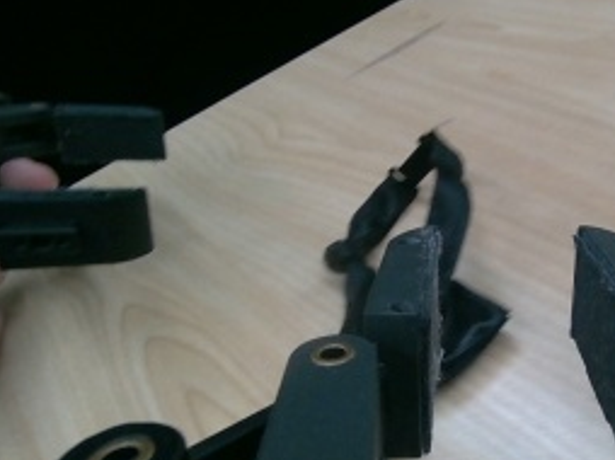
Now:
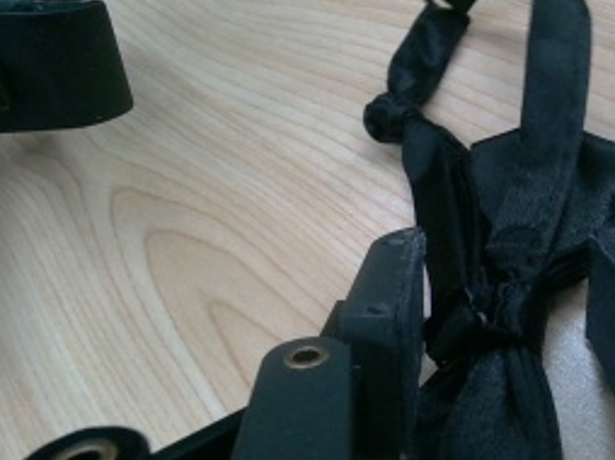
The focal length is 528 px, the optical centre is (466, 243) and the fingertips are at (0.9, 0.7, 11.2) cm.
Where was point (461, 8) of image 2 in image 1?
[412, 182]
